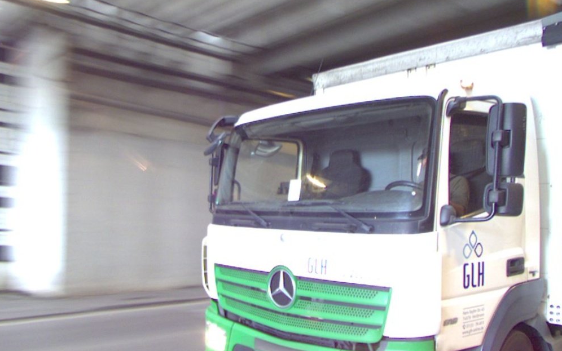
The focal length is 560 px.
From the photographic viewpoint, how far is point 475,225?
3821mm

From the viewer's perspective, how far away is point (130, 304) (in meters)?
9.16

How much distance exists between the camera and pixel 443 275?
3536 mm

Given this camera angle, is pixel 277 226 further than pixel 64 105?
No

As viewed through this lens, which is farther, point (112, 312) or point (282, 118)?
point (112, 312)

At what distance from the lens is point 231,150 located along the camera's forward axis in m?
4.81

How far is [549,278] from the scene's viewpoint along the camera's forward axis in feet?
14.8

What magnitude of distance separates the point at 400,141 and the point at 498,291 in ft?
6.19

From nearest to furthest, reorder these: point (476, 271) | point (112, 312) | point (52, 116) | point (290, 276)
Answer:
point (476, 271)
point (290, 276)
point (112, 312)
point (52, 116)

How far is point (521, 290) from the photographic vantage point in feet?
13.5

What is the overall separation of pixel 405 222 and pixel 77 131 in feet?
25.0

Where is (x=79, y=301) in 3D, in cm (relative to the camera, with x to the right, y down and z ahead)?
(-336, 202, 890)

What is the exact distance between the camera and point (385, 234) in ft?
12.3

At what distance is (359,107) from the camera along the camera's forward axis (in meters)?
4.16

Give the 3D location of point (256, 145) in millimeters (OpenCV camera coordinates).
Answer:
(-236, -259, 5217)

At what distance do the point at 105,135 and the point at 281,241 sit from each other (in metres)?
6.85

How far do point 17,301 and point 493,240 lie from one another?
300 inches

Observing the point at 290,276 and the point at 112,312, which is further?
the point at 112,312

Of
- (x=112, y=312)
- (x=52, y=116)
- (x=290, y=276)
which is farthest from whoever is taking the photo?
(x=52, y=116)

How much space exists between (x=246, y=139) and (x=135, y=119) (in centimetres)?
609

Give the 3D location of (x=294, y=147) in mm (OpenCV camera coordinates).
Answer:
(120, -271, 5865)

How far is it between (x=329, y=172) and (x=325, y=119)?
4.79ft

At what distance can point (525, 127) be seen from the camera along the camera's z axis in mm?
4415
